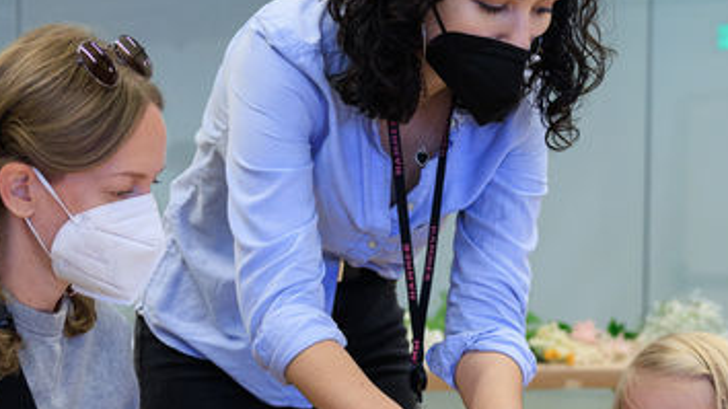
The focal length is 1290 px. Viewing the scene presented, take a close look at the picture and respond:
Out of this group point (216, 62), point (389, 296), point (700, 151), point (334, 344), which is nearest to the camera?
point (334, 344)

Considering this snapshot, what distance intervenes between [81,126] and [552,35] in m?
0.61

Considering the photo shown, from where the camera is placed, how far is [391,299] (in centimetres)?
189

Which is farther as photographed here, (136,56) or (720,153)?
(720,153)

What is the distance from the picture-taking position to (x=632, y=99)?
253 inches

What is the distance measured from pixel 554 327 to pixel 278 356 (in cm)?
322

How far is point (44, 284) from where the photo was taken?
159 cm

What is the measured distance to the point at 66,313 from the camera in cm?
162

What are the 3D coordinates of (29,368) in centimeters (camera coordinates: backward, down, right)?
(-153, 19, -40)

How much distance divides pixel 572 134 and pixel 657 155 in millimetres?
4847

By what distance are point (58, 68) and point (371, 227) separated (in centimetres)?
44

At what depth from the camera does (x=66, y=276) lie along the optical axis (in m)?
1.58

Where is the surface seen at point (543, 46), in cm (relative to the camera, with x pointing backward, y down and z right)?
(-168, -21, 23)

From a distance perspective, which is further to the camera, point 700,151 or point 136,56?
point 700,151

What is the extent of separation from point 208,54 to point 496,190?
12.5 feet

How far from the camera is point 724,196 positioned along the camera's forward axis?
6.71 m

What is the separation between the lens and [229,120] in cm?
160

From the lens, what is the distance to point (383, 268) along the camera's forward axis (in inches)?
71.7

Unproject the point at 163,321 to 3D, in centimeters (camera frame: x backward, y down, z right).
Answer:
(-173, 16, -27)

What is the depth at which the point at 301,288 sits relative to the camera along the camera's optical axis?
1500 millimetres

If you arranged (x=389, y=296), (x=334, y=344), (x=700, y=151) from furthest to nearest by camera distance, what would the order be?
(x=700, y=151), (x=389, y=296), (x=334, y=344)

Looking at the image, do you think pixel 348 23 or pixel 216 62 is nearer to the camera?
pixel 348 23

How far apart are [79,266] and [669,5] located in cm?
539
